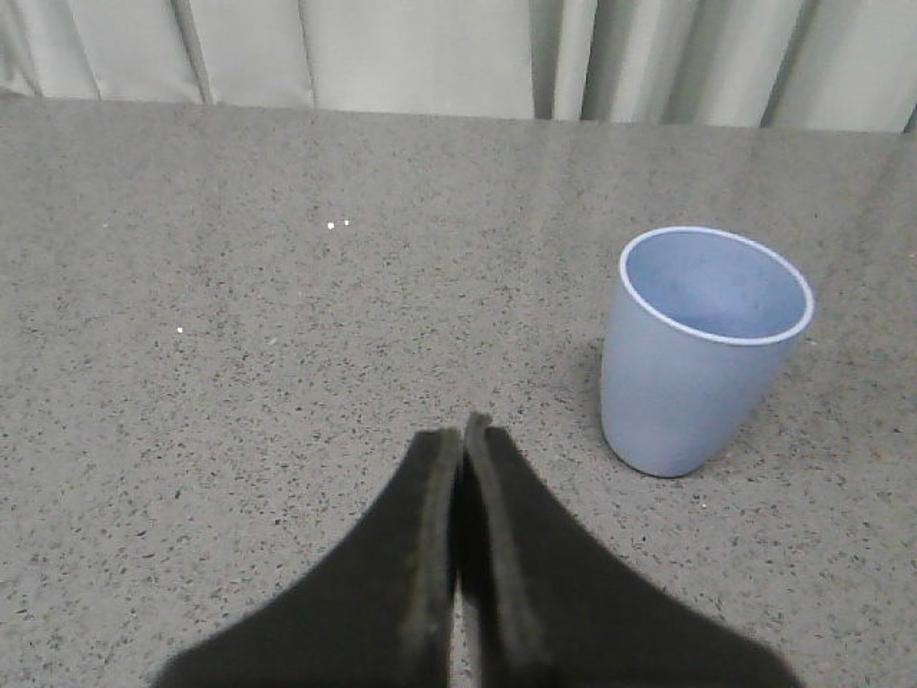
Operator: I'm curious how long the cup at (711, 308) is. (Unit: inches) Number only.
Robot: 4.6
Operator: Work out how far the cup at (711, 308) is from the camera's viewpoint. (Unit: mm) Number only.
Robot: 344
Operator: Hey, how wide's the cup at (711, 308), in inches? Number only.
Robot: 2.8
